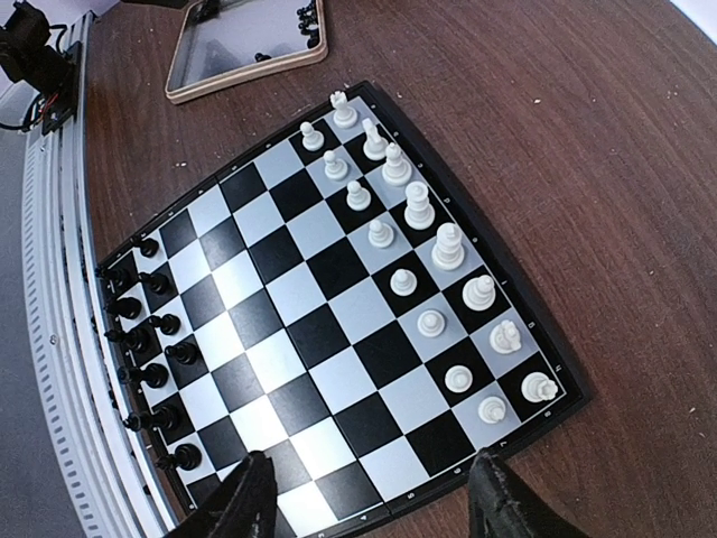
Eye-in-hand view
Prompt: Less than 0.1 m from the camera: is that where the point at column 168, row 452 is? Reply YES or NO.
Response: NO

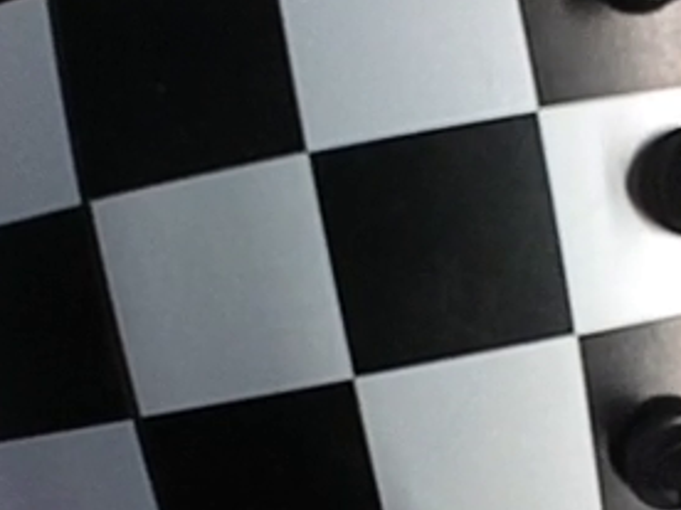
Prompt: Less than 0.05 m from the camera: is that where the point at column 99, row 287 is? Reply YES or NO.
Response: NO

